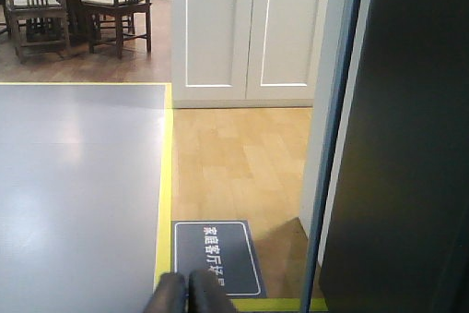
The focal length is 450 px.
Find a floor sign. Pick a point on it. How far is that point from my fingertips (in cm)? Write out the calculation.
Where the fingertips would meet: at (187, 303), depth ≈ 12.0 cm
Floor sign: at (215, 256), depth ≈ 159.0 cm
Ahead = object depth − fingertip depth = 159.0 − 12.0 = 147.0 cm
Right of the fingertips ≈ 10.0 cm
Down from the fingertips ≈ 20.2 cm
Distance = √(ahead² + right² + down²) = √(147.0² + 10.0² + 20.2²) = 148.7 cm
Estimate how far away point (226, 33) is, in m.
2.742
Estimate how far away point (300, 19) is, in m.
2.723
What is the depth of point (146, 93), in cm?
312.4
